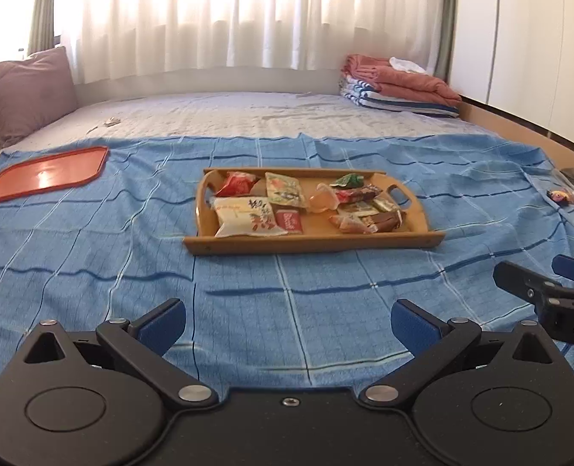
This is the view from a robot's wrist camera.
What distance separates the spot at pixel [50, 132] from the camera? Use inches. 39.6
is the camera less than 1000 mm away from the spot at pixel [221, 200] yes
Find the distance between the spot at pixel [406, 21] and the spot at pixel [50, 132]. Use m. 1.973
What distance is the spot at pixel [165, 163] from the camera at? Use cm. 67.7
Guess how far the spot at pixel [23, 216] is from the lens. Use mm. 456
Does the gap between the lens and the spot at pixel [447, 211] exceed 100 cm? no
